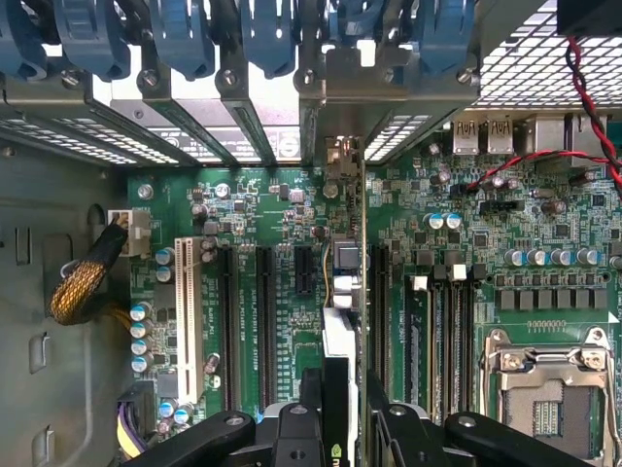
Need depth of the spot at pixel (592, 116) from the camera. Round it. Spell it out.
ten centimetres
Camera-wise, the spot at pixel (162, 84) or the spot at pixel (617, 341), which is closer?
the spot at pixel (162, 84)
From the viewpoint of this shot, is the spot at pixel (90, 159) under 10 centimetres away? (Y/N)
N
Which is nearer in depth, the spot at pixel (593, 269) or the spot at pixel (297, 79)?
the spot at pixel (297, 79)
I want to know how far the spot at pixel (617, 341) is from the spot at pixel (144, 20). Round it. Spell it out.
twenty-seven centimetres
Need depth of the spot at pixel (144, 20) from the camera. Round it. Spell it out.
nine centimetres
